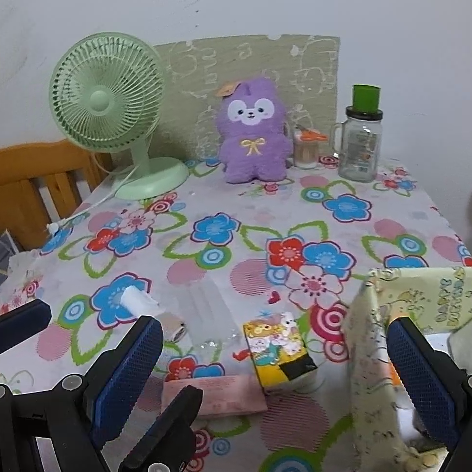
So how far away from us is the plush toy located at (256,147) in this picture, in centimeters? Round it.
54
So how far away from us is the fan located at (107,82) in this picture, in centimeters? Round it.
37
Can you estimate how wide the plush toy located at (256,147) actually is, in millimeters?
127
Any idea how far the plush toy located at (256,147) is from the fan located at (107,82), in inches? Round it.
12
